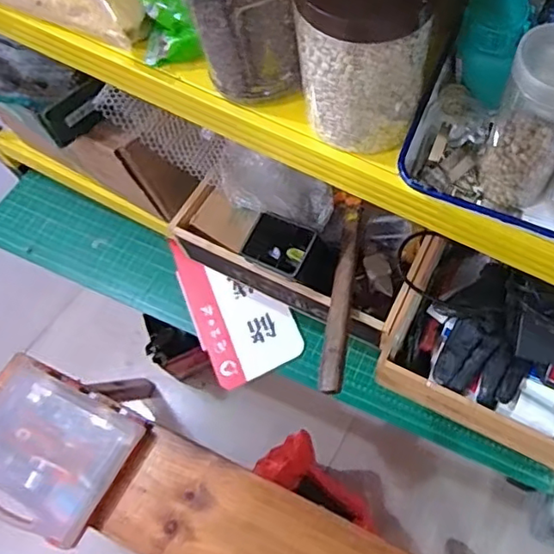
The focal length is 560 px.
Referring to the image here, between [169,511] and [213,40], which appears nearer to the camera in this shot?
[213,40]

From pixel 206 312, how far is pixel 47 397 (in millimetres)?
373

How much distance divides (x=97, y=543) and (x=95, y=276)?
786 mm

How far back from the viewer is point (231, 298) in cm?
102.1

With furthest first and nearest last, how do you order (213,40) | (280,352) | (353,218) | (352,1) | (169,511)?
(169,511) → (280,352) → (353,218) → (213,40) → (352,1)

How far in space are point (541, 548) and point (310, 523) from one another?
64.5cm

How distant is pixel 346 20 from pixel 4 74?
543mm

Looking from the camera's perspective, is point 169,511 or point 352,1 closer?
point 352,1

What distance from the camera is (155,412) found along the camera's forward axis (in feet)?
5.323

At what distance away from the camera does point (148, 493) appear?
3.635 ft

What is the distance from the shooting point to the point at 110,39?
48.8 cm

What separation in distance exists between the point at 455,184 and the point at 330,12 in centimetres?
17.0

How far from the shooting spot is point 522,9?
1.194 ft

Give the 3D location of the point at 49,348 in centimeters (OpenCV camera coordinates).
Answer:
(-58.8, 16.8, 176.3)

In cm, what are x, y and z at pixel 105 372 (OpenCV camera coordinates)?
(-43.1, 23.3, 171.7)

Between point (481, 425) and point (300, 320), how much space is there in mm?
378

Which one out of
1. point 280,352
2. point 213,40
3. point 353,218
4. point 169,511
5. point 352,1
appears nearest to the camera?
point 352,1

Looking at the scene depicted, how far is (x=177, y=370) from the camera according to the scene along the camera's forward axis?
5.129 ft

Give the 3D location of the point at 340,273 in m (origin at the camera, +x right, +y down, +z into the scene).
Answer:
(0.089, -0.009, 0.742)

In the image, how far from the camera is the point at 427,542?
1.416 metres

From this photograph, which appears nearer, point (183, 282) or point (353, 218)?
point (353, 218)

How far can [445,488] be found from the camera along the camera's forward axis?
1.413 m

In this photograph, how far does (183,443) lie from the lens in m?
1.153
